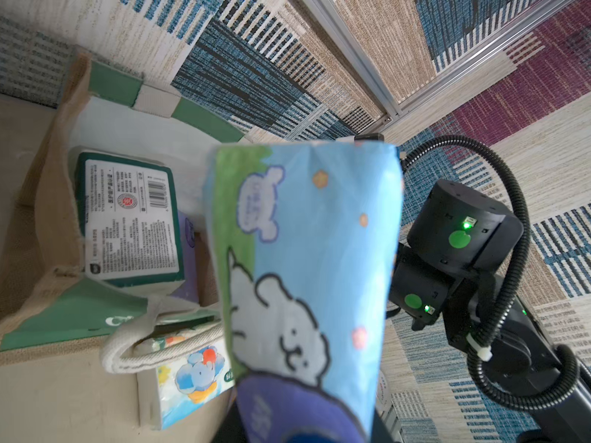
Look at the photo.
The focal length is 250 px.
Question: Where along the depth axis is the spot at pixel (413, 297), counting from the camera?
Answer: 23.4 centimeters.

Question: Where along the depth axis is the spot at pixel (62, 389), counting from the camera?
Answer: 27.8 centimeters.

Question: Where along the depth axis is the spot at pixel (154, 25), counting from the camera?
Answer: 38.0 centimeters.

